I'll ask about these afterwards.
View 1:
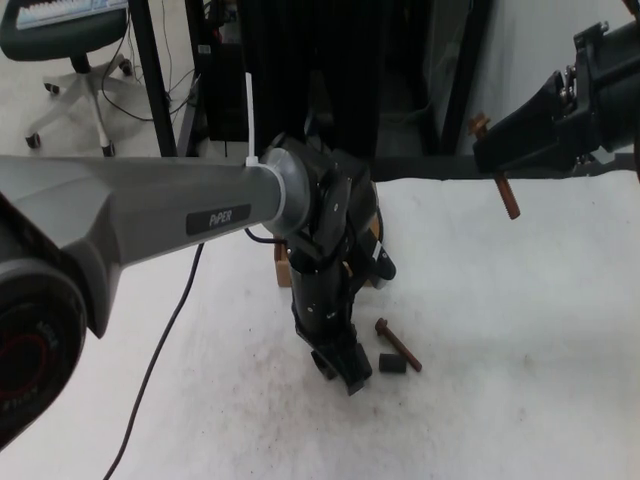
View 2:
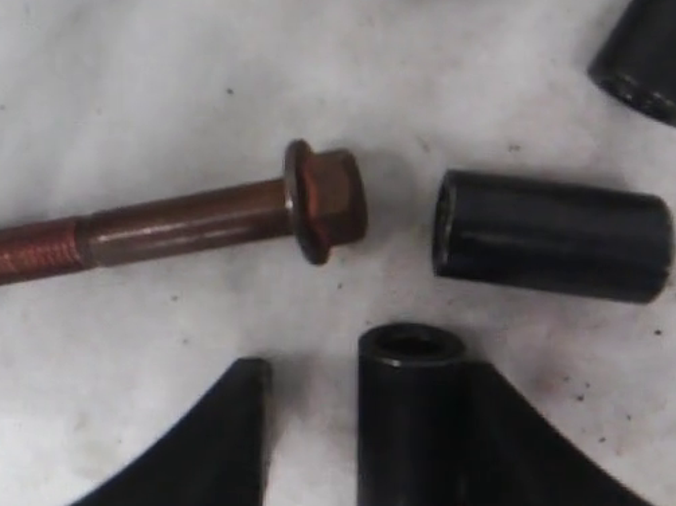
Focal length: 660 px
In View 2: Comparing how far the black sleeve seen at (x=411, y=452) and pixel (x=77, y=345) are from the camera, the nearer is the black sleeve seen at (x=411, y=452).
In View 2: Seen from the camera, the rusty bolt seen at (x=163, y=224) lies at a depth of 10.9 centimeters.
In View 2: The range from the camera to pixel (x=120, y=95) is 11.4 centimeters.
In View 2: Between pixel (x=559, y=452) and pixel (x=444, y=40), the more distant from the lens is pixel (x=444, y=40).
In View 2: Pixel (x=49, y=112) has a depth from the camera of 11.5 centimeters.
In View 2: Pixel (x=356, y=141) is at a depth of 11.3 centimeters.
